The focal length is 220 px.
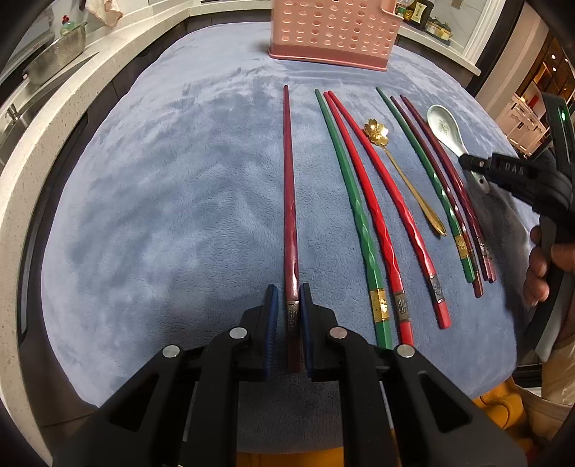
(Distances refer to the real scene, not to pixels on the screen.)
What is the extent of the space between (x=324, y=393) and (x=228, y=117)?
0.213 metres

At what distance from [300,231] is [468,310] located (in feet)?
0.476

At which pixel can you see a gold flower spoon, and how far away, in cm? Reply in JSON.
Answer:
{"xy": [399, 168], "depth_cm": 16.6}

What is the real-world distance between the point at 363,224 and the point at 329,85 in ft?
0.584

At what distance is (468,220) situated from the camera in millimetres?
152

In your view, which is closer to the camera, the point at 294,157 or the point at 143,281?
the point at 143,281

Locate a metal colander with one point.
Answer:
(58, 54)

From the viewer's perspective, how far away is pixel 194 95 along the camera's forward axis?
0.184m

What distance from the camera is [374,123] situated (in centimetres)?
17.3

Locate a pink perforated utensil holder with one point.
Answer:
[334, 32]

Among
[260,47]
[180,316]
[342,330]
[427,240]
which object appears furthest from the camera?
[260,47]

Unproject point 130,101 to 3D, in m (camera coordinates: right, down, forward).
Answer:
(-0.199, -0.166, 0.188)

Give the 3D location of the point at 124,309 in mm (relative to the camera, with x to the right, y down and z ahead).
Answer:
(-102, 48, 104)

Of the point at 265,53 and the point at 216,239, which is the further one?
the point at 265,53

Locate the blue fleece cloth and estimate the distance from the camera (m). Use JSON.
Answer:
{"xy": [161, 179], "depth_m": 0.138}

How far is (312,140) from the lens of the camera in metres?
0.166

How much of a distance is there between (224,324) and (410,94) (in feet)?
1.112

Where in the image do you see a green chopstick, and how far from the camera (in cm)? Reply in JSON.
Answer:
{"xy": [355, 202], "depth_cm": 14.2}

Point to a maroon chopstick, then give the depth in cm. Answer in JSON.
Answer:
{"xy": [287, 172], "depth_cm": 14.9}

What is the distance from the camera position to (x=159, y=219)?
12.9 cm

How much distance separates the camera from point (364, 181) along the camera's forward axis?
150 millimetres

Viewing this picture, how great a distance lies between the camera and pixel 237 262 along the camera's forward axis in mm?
124

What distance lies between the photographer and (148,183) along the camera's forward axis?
0.136 meters
